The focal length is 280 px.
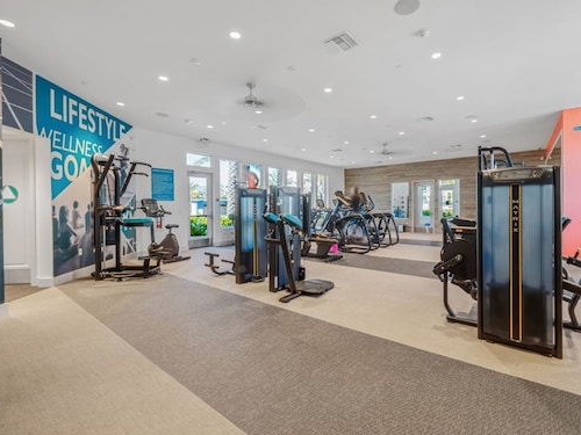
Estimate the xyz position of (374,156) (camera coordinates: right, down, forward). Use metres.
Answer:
(3.65, -2.64, 11.67)

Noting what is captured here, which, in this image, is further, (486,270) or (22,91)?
(22,91)

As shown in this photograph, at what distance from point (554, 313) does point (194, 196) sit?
9027 mm

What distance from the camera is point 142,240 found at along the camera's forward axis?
7.91 metres

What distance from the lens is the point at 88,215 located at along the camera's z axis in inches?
237

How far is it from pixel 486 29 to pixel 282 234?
358 cm

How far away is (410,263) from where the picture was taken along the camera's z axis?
6.12 m

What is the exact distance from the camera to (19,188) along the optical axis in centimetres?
538

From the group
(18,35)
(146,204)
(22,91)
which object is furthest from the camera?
(146,204)

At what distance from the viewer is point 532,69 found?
391cm

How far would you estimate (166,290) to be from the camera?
15.4ft

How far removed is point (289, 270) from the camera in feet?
13.2

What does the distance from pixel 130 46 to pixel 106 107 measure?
3.02 meters

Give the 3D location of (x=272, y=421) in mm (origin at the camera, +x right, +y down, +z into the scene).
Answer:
(-94, 1216, 1734)

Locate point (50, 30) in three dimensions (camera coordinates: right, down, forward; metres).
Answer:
(-2.82, -2.24, 3.64)

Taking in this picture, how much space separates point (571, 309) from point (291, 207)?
4.31 m

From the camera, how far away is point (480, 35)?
317 centimetres

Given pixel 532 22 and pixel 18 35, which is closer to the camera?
pixel 532 22

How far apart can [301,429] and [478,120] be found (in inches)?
301

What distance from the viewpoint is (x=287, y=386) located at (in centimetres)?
205

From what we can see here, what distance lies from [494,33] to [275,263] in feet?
13.7

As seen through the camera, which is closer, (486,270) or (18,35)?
(486,270)

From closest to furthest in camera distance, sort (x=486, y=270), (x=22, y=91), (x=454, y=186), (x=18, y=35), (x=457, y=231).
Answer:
(x=486, y=270)
(x=457, y=231)
(x=18, y=35)
(x=22, y=91)
(x=454, y=186)
